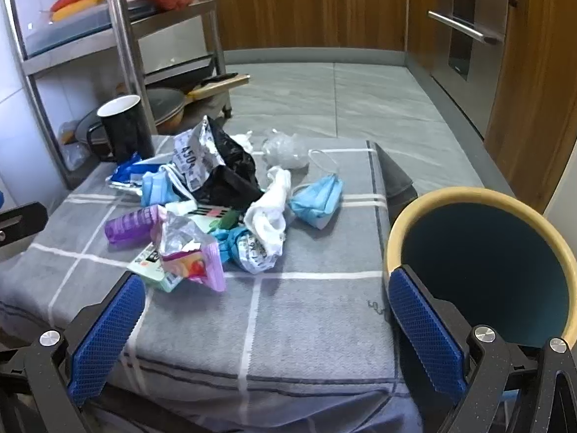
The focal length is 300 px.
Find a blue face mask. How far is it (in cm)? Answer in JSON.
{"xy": [315, 202], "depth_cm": 35.6}
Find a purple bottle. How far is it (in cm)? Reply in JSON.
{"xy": [132, 227], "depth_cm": 35.2}
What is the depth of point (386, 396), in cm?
20.8
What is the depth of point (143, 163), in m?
0.455
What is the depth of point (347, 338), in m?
0.246
